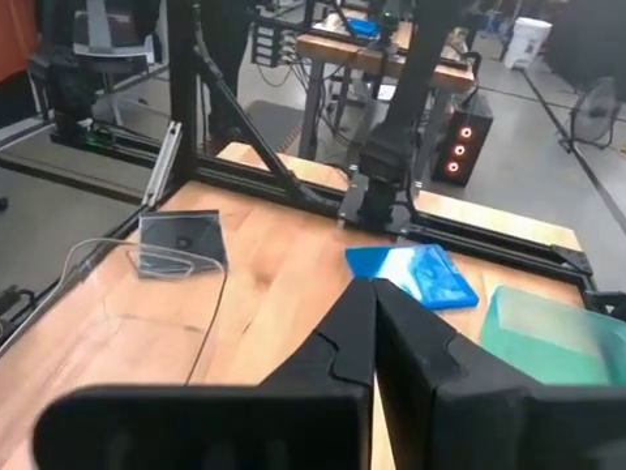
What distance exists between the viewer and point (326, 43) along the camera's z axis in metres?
1.820

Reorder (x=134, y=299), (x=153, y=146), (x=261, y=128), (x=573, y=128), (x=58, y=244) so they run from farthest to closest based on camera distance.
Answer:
1. (x=573, y=128)
2. (x=261, y=128)
3. (x=58, y=244)
4. (x=153, y=146)
5. (x=134, y=299)

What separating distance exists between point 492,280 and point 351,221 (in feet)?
0.822

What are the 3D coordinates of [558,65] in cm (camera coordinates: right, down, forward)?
(300.9, -206.5, 500.3)

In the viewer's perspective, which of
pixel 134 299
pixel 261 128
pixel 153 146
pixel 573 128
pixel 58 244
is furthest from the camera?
pixel 573 128

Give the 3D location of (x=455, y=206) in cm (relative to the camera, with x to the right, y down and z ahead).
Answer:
(29.1, -5.7, 84.6)

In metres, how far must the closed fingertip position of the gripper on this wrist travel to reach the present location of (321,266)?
0.539

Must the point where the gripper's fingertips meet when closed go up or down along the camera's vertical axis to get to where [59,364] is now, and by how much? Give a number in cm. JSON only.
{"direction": "down", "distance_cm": 12.2}

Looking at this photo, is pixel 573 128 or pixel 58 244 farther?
pixel 573 128

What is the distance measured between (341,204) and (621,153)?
4075 millimetres

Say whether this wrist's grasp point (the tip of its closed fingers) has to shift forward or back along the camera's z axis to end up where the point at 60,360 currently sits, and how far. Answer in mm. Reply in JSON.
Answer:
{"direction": "forward", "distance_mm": 353}

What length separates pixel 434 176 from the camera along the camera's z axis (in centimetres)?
275.6

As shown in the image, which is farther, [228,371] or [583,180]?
[583,180]

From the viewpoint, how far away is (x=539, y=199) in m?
2.769

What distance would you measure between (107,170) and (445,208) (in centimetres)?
204.0

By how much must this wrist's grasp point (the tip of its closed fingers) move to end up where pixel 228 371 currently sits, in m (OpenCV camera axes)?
(-0.109, 0.137, 0.372)

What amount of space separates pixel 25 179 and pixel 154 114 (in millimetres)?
949

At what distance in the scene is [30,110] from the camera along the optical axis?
2.594 meters

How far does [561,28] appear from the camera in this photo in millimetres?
4705

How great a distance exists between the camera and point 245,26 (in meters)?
2.039

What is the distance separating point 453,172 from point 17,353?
2.607 meters

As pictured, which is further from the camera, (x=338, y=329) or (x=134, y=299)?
(x=134, y=299)

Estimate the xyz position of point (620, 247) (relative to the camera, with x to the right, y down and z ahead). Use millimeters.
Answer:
(1835, 74, 2441)

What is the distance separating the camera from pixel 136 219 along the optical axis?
0.668 meters

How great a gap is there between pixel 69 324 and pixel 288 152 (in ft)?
7.411

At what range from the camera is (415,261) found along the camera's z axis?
0.676 m

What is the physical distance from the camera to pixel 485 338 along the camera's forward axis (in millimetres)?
554
